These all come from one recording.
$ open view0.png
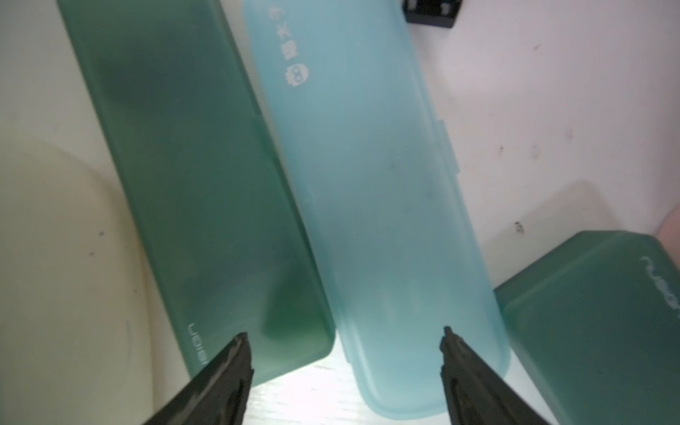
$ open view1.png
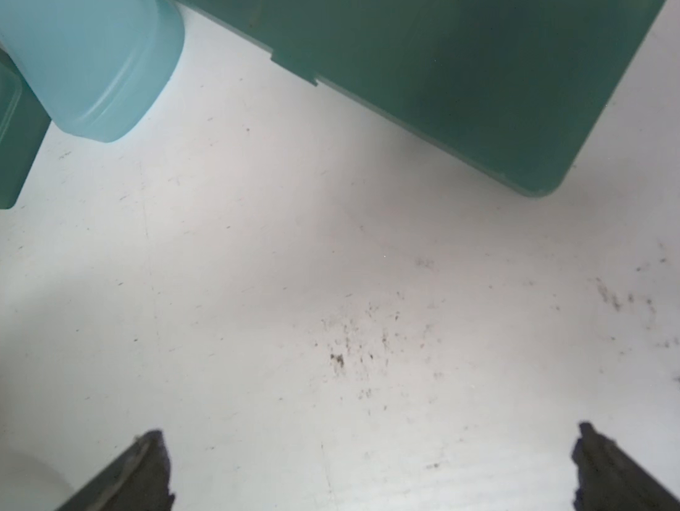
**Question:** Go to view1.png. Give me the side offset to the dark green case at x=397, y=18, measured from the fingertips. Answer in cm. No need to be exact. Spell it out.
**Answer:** Right: one centimetre

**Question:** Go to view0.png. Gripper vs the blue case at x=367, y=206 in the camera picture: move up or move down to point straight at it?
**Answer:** Up

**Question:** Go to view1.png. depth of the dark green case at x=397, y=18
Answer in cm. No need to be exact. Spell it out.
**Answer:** Thirteen centimetres

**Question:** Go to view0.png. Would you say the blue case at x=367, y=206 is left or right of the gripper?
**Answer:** Right

